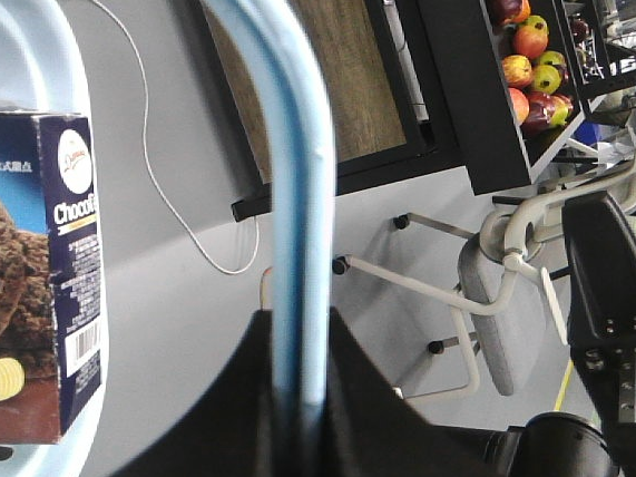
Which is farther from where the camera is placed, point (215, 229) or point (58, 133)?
point (215, 229)

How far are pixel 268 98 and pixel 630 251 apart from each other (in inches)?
10.13

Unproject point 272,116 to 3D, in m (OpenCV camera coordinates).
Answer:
(-0.007, -0.018, 0.080)

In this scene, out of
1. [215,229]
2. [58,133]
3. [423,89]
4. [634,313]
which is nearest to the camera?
[58,133]

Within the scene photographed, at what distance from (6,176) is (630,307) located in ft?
0.938

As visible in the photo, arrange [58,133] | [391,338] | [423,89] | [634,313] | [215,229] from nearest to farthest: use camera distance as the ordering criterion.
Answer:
[58,133] → [634,313] → [423,89] → [215,229] → [391,338]

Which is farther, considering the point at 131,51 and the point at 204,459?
the point at 131,51

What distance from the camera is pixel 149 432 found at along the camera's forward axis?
1.174 meters

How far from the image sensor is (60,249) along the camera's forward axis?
0.196m

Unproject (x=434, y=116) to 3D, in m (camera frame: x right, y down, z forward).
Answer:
(0.227, -0.237, 1.065)

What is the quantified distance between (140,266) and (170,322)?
0.148 m

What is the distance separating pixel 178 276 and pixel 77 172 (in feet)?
3.639

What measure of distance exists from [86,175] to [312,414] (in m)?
0.156

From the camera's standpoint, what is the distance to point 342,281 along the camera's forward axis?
5.742 ft

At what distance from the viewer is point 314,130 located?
7.9cm

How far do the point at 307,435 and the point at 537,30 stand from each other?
134.9cm

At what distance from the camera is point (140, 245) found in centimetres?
120.8

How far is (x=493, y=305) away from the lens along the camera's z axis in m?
1.525

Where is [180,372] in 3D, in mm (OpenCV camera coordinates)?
(-312, 305, 1260)

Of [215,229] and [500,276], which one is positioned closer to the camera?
[215,229]

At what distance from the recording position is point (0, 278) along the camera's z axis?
0.193 m

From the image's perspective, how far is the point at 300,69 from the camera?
7.8 cm

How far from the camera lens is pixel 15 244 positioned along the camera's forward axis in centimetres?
19.1
